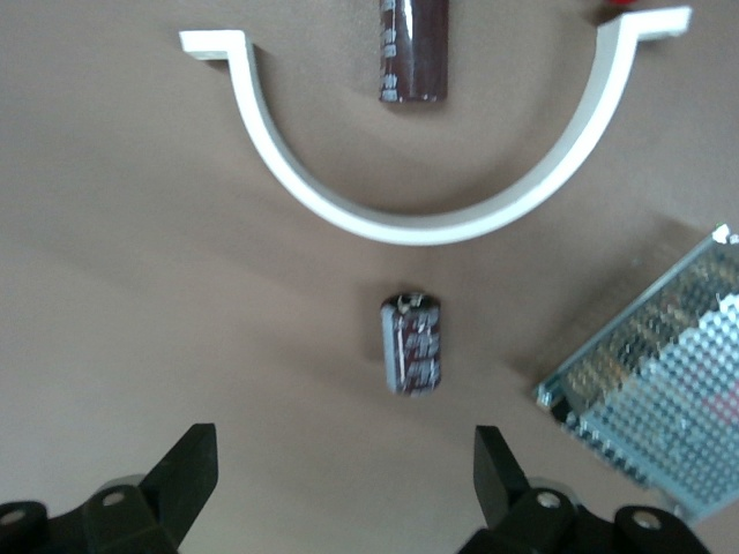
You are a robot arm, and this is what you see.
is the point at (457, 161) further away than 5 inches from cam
Yes.
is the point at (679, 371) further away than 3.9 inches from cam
Yes.
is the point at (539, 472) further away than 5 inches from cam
Yes.
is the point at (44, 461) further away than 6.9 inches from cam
Yes.
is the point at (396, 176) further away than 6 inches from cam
Yes.
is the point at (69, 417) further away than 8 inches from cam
Yes.
